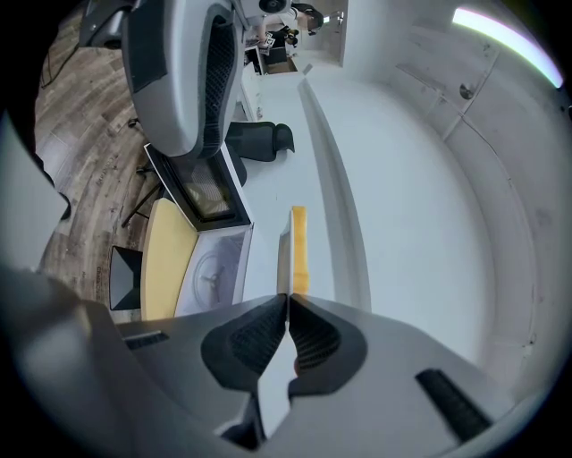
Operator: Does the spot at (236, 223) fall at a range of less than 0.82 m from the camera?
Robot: yep
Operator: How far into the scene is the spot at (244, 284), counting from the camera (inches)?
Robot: The depth is 13.8 in.
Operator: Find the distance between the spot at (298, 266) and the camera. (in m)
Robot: 0.129 m.
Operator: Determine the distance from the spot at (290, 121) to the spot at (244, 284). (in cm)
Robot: They're about 174.4 cm apart.
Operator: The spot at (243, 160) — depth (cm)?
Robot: The spot at (243, 160) sits about 121.5 cm away.
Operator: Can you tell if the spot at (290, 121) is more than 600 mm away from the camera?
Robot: yep
